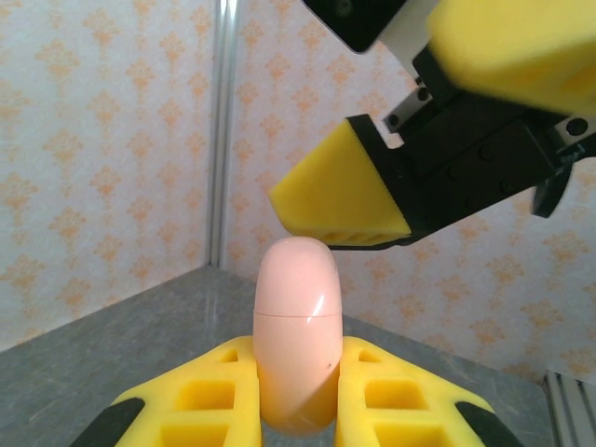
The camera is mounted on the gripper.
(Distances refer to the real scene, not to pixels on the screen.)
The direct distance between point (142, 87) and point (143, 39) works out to 8.0 cm.
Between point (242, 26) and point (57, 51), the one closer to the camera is point (57, 51).
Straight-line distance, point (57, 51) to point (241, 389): 63.1 cm.
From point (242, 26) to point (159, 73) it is 22.1 cm.
